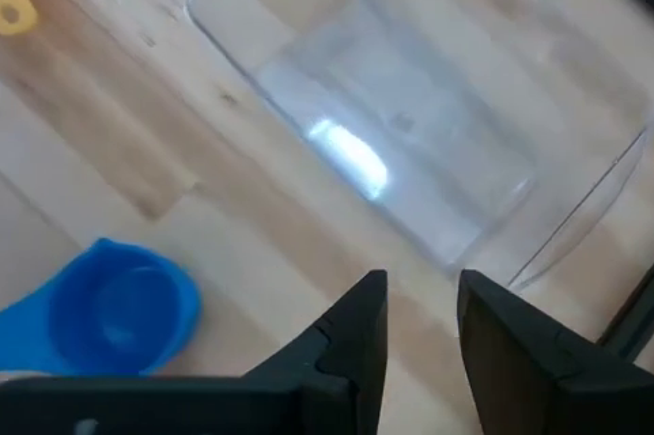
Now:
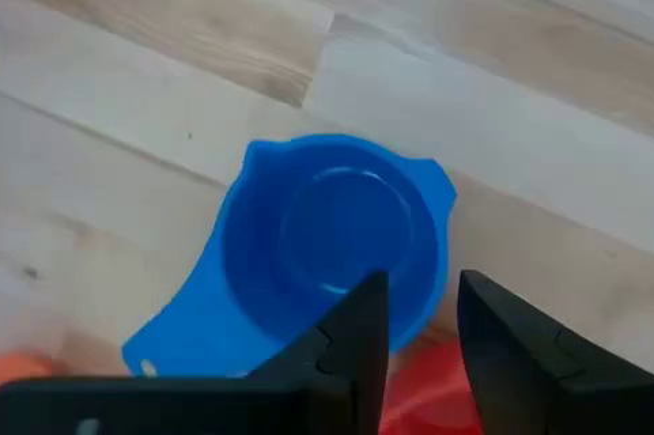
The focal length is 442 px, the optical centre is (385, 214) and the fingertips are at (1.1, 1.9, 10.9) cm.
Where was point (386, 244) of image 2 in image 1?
[154, 318]
